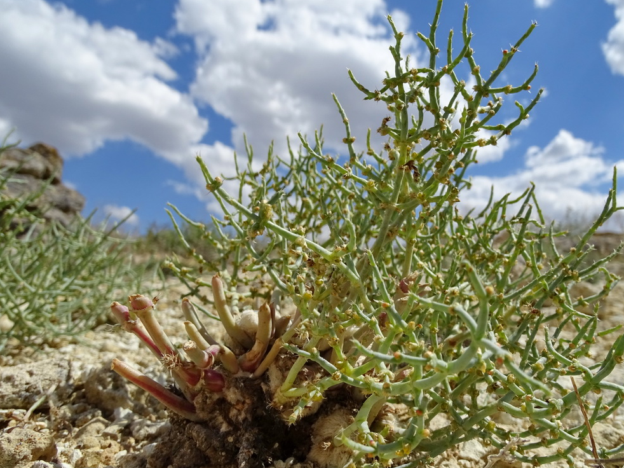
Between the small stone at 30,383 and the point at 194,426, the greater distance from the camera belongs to the small stone at 30,383.
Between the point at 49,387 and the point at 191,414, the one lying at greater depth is the point at 49,387.
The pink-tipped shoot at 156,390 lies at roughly 24.8 centimeters from the camera.
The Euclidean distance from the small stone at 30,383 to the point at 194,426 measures 11.7 centimeters.
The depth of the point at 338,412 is 25.1 centimeters.
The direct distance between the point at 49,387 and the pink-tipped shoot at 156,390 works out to 10.1 centimeters.
